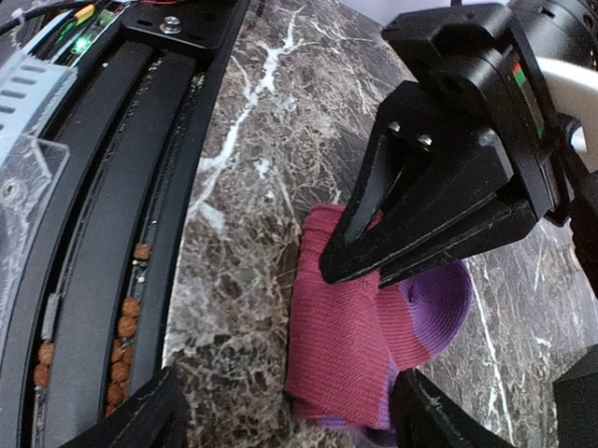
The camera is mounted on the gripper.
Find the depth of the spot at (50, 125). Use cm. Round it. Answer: 12cm.
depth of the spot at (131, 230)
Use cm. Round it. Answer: 12cm.
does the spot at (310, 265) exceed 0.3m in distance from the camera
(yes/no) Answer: No.
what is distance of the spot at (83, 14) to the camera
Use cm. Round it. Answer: 15cm.
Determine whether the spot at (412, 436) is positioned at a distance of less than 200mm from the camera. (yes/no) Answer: Yes.
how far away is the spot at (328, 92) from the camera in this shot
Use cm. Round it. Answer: 23cm.
